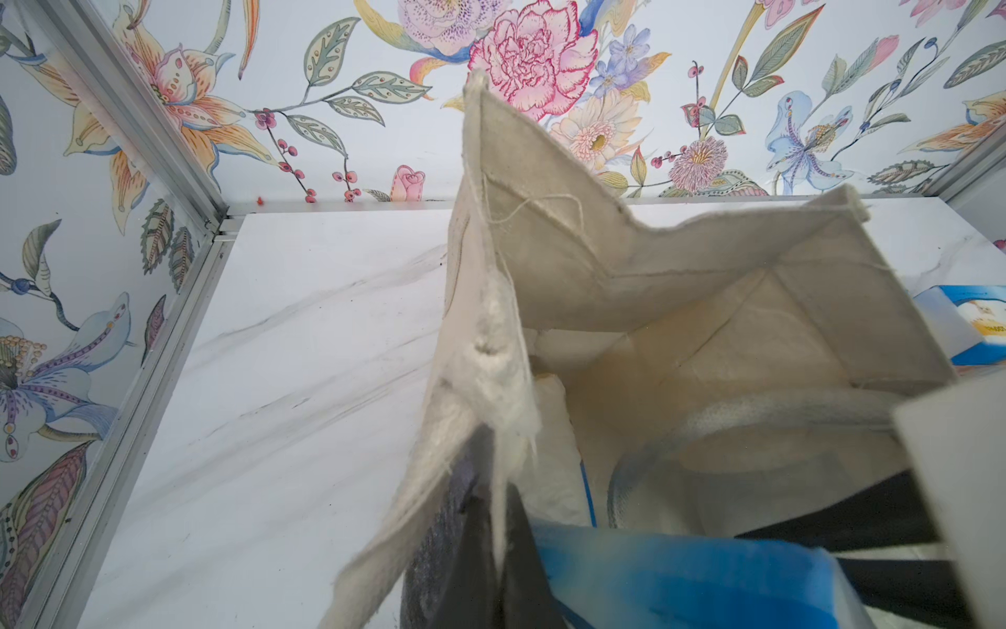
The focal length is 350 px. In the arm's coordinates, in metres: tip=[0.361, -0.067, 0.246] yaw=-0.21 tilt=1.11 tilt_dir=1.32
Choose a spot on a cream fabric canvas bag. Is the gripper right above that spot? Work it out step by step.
Cream fabric canvas bag: pixel (605, 286)
Where the gripper would land: (478, 559)
Error right in the image ≈ 0.068 m
Error up in the image ≈ 0.117 m
Image right, in the arm's axes = (cos(yaw), sin(yaw)) = (cos(-0.21), sin(-0.21)) = (0.978, -0.208)
Image up, in the arm's axes = (-sin(yaw), cos(yaw)) = (0.208, 0.978)
Move = error right * image right + error up * image up = 0.068 * (0.978, -0.208) + 0.117 * (0.208, 0.978) = (0.091, 0.100) m
Goal = tip + move = (0.361, -0.067) + (0.091, 0.100) = (0.452, 0.033) m
Distance to move = sqrt(0.091^2 + 0.100^2) = 0.135 m
Lined up (within 0.02 m)? 0.135 >= 0.02, so no
